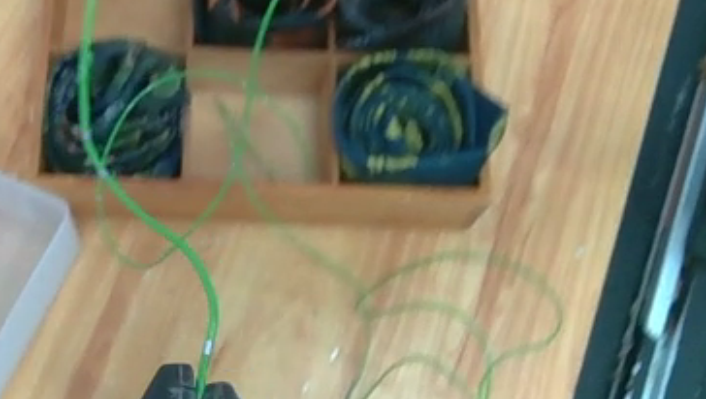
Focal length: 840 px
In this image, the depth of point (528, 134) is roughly 0.566 metres.
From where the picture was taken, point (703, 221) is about 0.557 metres away.
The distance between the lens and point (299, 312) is 0.494 metres.
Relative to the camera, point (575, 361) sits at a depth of 0.514 metres.
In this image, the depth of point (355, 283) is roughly 0.508 metres.
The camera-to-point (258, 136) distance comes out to 0.528 metres.
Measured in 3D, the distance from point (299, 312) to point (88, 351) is 0.126 metres.
